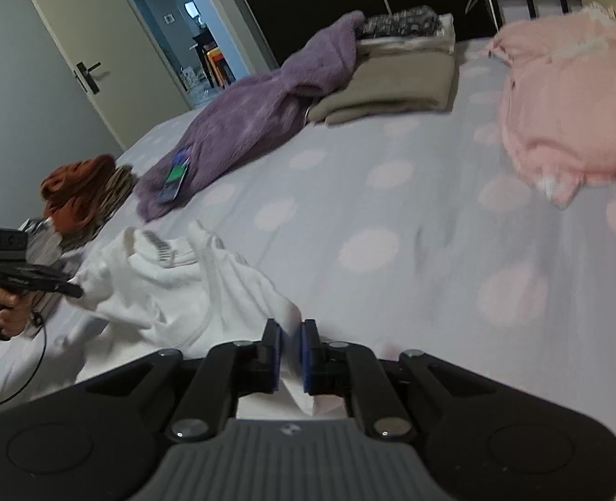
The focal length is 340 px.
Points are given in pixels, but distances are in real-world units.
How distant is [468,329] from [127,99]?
7.925 feet

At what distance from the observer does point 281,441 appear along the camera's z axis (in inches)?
1.99

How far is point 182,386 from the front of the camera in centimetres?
7.7

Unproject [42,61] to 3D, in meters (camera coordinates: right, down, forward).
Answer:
(-1.639, -1.186, 1.400)

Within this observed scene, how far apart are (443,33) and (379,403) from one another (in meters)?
0.787

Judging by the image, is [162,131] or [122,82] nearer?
[162,131]

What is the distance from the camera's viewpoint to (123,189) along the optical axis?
0.829 meters

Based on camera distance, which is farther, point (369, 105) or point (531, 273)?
point (369, 105)

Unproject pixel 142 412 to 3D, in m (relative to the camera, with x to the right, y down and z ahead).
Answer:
(-0.032, 0.031, 0.055)

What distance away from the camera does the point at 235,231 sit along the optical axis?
492 mm

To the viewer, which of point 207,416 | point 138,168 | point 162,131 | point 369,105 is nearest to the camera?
point 207,416

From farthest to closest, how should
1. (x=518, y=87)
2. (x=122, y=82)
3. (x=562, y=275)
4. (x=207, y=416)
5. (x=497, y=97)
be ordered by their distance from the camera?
(x=122, y=82) → (x=497, y=97) → (x=518, y=87) → (x=562, y=275) → (x=207, y=416)

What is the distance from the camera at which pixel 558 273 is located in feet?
0.805

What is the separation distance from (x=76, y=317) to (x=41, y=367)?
12.0 cm

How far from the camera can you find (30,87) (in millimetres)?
1373

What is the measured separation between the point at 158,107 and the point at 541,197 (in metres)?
2.470

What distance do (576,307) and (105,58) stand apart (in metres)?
2.590

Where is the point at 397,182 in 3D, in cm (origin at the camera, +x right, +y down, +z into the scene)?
(11.6, -8.8, 42.6)

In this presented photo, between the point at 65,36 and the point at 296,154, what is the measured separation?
7.092 feet

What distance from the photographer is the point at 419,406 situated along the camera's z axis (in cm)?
6.7

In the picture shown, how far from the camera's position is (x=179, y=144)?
708 mm

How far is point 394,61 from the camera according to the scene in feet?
2.029
